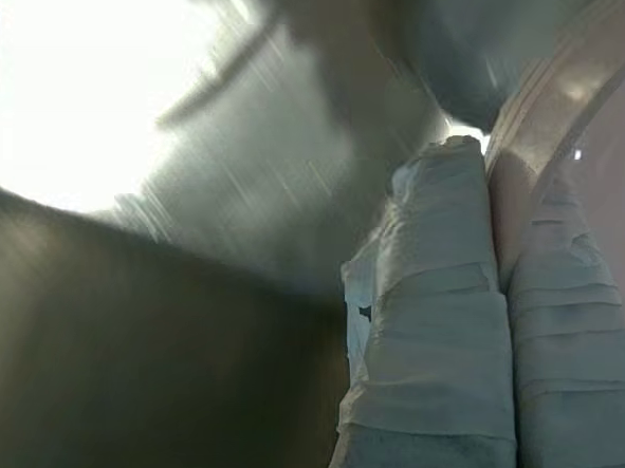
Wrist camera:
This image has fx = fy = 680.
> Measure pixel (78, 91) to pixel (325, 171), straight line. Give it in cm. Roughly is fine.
about 12 centimetres
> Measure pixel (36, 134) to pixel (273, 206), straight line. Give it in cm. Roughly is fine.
about 11 centimetres
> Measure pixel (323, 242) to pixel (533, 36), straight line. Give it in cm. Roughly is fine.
about 15 centimetres
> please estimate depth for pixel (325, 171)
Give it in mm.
about 347 millimetres
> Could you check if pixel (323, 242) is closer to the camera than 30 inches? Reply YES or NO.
YES
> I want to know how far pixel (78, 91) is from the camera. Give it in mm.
about 322 millimetres
